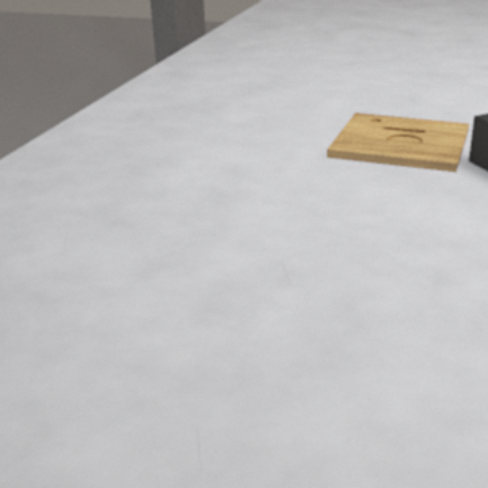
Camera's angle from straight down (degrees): 61
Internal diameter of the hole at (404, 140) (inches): 1.5
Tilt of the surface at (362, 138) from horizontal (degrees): 0
